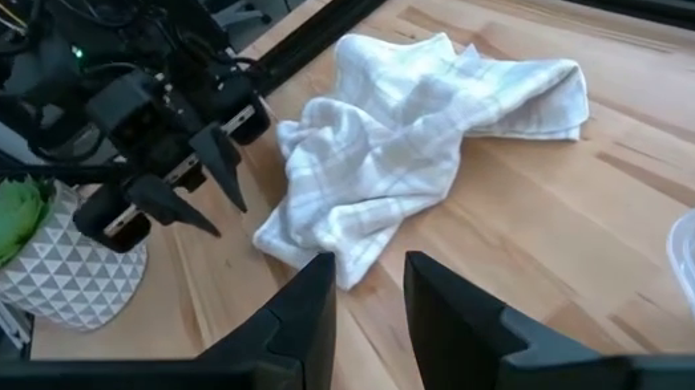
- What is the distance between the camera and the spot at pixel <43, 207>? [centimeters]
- 42.0 centimeters
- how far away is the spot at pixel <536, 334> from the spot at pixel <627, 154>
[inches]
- 12.6 inches
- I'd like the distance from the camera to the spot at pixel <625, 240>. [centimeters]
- 29.2 centimeters
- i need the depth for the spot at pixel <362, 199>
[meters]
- 0.373 meters
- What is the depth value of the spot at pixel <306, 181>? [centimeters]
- 43.5 centimeters
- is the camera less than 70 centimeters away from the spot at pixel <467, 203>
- Yes
